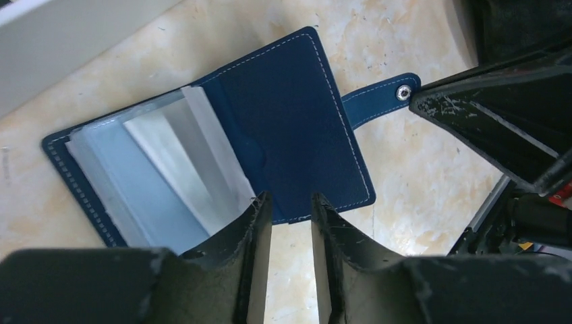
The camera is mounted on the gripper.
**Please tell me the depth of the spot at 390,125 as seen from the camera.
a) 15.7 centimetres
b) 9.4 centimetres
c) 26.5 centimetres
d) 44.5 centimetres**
c

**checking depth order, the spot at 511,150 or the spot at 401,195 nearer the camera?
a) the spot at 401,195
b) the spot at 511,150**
b

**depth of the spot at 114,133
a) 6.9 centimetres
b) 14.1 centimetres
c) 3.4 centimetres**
b

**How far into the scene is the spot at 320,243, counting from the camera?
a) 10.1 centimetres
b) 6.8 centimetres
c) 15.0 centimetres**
a

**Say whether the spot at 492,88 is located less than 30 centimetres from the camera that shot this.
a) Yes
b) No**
a

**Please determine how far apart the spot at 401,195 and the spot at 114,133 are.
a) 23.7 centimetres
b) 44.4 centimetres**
a

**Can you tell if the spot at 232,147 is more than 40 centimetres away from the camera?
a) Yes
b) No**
b

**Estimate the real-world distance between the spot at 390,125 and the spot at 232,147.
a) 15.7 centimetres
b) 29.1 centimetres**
a

